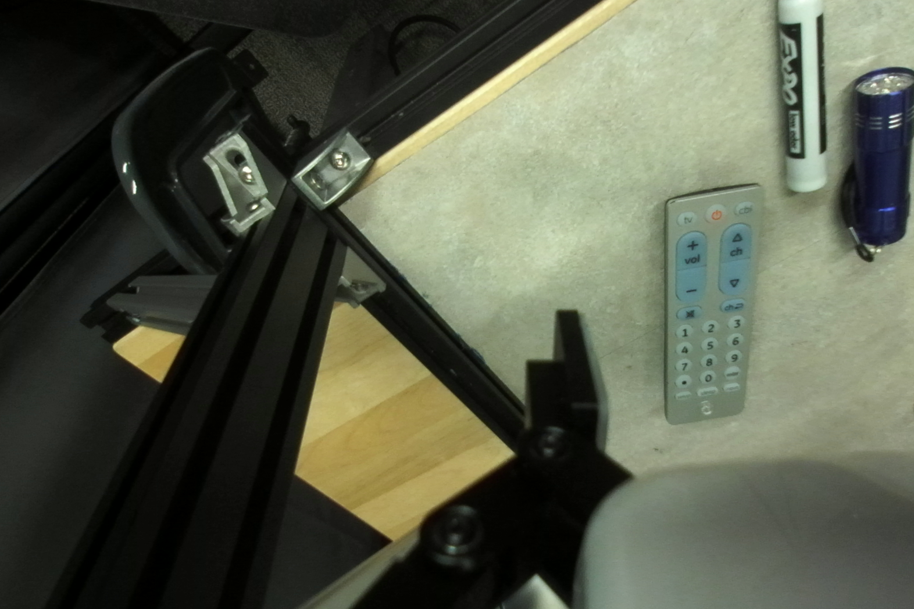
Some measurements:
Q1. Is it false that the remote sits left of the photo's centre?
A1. Yes

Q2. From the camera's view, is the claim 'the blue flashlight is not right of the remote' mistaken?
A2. Yes

